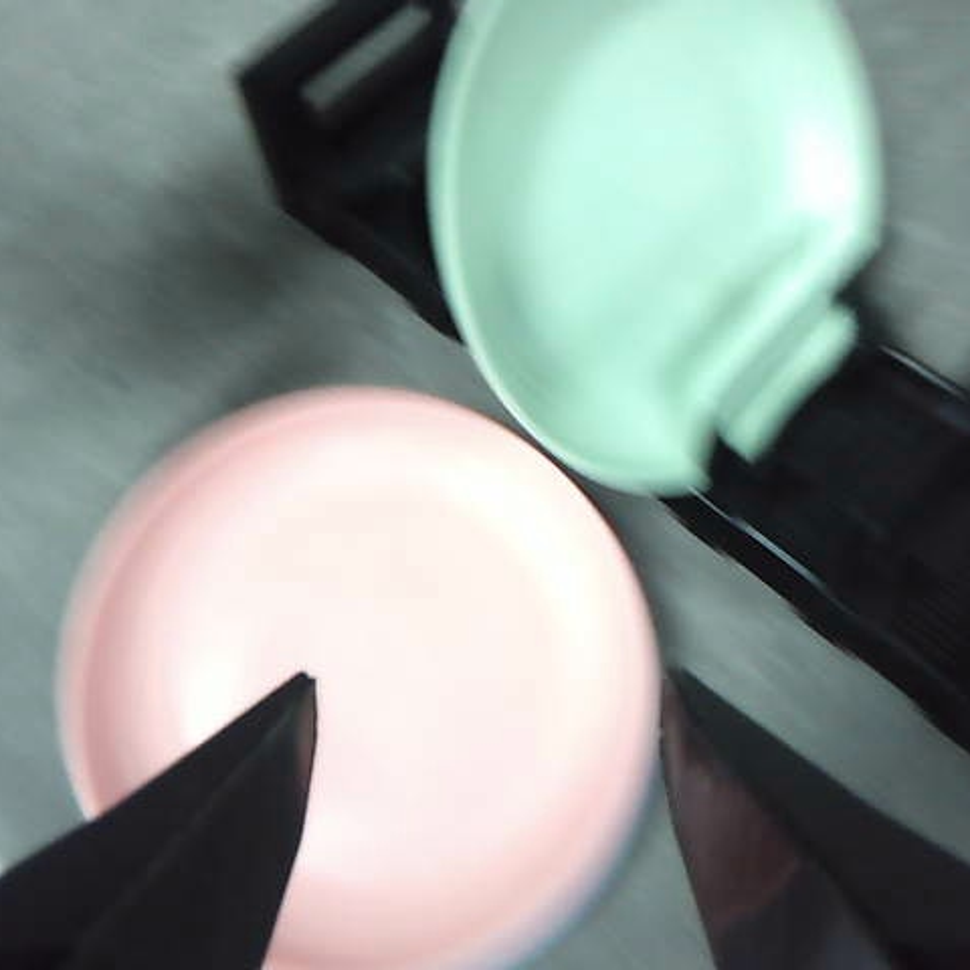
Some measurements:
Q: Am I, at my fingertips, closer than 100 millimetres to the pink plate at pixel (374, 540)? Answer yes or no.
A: No.
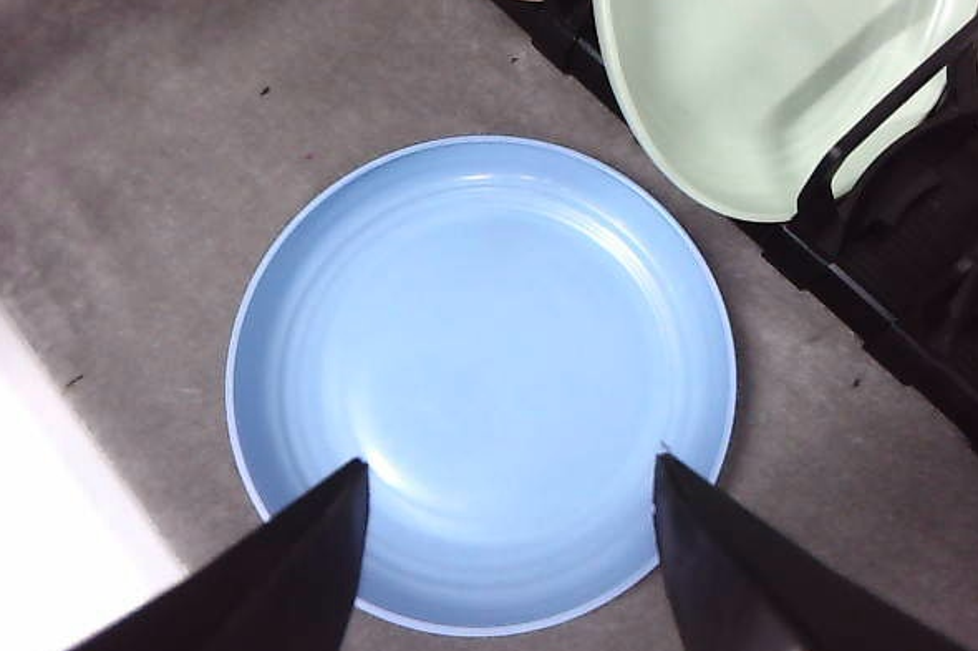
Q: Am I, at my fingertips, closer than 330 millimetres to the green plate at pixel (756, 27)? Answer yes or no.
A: Yes.
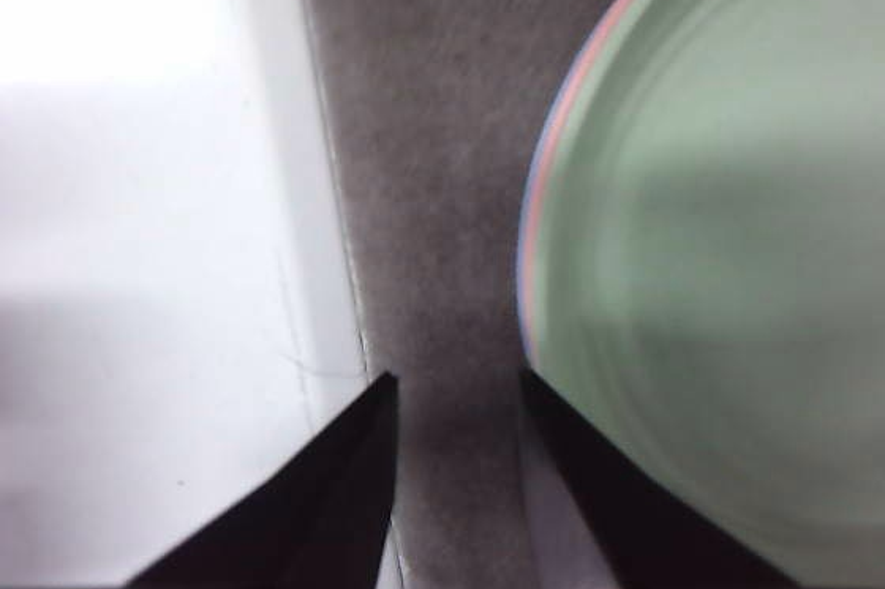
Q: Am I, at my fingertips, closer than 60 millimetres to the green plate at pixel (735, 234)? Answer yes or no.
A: No.
